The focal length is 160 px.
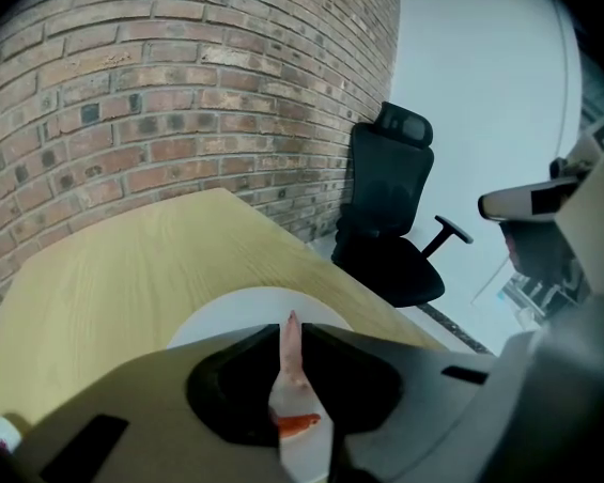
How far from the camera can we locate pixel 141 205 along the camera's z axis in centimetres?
28.8

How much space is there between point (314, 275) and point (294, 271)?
0.97 inches

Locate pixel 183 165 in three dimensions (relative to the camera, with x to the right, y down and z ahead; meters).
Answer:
(-0.295, -0.196, 0.323)

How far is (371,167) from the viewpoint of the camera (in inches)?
29.77

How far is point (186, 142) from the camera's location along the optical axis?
0.302 meters

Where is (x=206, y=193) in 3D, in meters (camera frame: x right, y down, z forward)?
(-0.246, -0.126, 0.370)

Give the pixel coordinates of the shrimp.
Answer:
(290, 359)

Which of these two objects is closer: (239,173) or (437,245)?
(239,173)

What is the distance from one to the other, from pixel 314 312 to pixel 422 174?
3.399 feet

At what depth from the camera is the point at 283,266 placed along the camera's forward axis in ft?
0.643

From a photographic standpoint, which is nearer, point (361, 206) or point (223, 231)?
point (223, 231)

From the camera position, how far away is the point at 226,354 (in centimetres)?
5.7

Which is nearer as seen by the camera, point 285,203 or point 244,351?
point 244,351

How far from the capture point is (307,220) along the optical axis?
826 millimetres

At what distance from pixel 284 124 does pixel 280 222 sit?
1.262 feet

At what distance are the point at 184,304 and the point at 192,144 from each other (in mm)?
388

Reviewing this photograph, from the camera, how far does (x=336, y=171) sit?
78.6cm

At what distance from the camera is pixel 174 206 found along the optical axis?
0.976 feet
